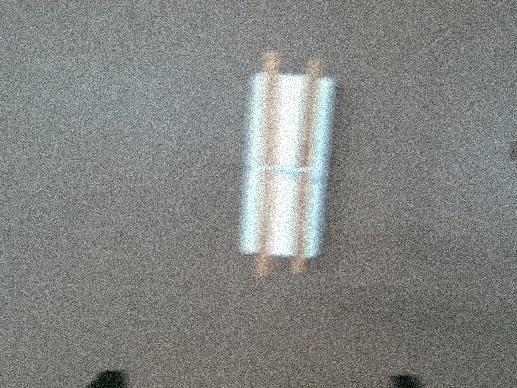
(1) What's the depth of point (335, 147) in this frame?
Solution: 24.0 in
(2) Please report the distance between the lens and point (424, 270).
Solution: 24.0 in
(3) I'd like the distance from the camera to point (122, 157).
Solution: 25.2 in
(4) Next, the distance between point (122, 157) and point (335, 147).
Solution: 11.4 in
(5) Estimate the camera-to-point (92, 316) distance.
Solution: 25.9 in
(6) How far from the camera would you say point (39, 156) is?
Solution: 25.6 in
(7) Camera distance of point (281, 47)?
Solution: 24.0 in
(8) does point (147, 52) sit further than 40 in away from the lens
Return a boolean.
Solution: false
